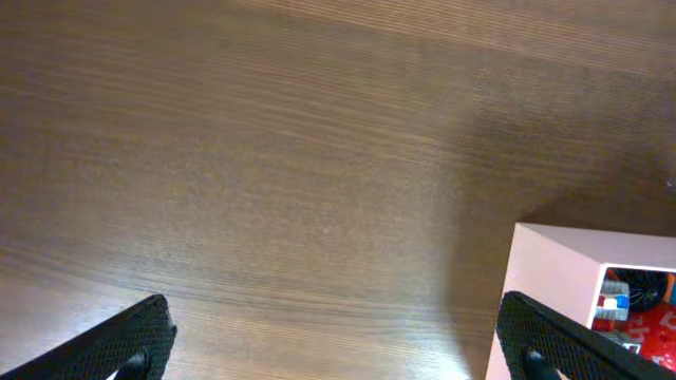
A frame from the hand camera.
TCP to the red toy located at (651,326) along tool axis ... 13 cm
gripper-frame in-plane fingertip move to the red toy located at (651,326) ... 25 cm right, 15 cm down
